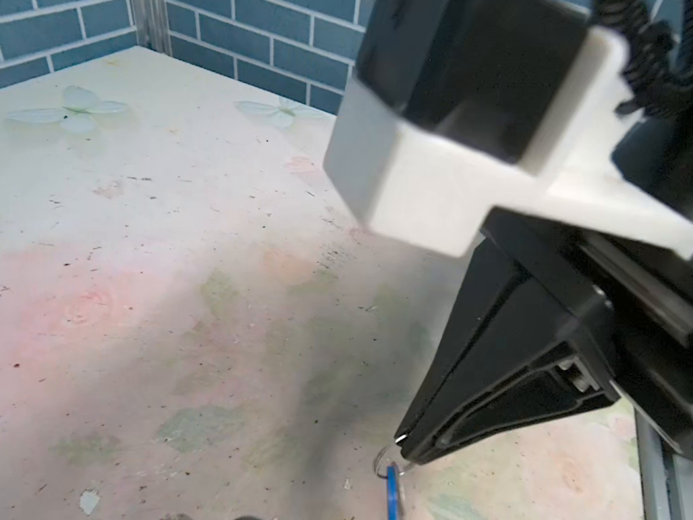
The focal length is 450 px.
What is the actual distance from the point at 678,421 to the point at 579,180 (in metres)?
0.09

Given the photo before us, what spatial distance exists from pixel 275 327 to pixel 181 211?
0.16 meters

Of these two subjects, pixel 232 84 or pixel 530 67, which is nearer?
pixel 530 67

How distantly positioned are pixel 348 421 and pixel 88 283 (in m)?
0.22

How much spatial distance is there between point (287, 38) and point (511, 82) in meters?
0.70

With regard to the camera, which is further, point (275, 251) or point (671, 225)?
point (275, 251)

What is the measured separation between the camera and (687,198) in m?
0.13

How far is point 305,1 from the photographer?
68.2 cm

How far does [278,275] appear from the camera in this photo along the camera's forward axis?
1.291ft

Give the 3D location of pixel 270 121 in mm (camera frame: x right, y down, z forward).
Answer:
(-95, -156, 617)

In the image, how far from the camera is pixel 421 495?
0.843 ft

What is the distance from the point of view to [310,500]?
0.808ft

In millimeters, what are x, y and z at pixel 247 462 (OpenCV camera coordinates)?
(-59, 114, 261)

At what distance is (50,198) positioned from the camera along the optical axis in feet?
1.41

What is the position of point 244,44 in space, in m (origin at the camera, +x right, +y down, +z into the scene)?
(-0.151, -0.292, 0.749)

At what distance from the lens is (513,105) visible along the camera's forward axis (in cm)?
8.2

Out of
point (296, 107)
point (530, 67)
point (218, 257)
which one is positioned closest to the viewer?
point (530, 67)

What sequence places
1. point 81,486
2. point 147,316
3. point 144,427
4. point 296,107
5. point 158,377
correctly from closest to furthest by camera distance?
point 81,486, point 144,427, point 158,377, point 147,316, point 296,107

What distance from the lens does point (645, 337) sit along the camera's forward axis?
12.4 cm

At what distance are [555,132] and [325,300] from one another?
0.30 m

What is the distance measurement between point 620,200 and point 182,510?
9.59 inches

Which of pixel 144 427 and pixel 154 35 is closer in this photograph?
pixel 144 427

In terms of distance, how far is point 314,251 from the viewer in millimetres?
428
